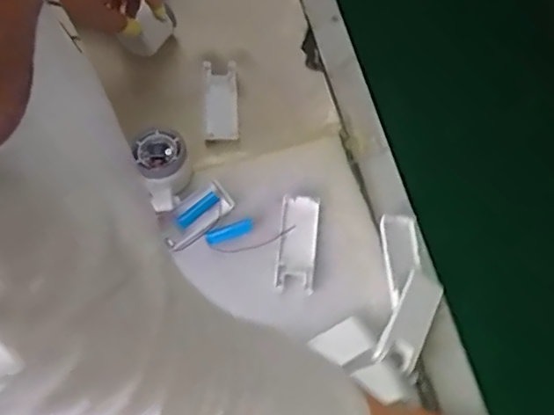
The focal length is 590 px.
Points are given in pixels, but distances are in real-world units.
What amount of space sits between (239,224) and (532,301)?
455 millimetres

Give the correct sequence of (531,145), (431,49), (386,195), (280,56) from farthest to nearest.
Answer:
(431,49) → (531,145) → (280,56) → (386,195)

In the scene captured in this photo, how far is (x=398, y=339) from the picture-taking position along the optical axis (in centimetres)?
55.4

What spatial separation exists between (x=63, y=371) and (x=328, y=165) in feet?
1.538

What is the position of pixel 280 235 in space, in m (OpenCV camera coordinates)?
(0.004, 0.028, 0.609)

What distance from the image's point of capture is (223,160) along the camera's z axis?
64.1 centimetres

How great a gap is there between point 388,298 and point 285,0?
0.384 meters

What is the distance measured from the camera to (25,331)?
19.7 cm

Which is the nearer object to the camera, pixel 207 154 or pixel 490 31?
pixel 207 154

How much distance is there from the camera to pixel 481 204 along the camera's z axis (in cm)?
84.6

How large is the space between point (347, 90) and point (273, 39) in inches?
4.36

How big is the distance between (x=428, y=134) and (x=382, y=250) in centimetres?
34.2

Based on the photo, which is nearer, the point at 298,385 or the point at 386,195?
the point at 298,385

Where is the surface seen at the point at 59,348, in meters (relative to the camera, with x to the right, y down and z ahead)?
(-0.075, 0.048, 0.203)

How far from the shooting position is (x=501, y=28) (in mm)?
827

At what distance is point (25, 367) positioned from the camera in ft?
0.640

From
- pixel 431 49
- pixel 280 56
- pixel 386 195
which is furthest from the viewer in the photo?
pixel 431 49

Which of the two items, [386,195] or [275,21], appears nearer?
[386,195]

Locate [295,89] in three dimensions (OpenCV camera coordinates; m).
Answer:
(0.021, -0.137, 0.684)

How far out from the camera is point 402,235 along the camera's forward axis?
0.604 m

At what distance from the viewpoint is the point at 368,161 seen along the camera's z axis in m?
0.648

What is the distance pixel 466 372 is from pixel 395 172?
0.218 meters

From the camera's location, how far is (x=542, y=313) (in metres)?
0.802
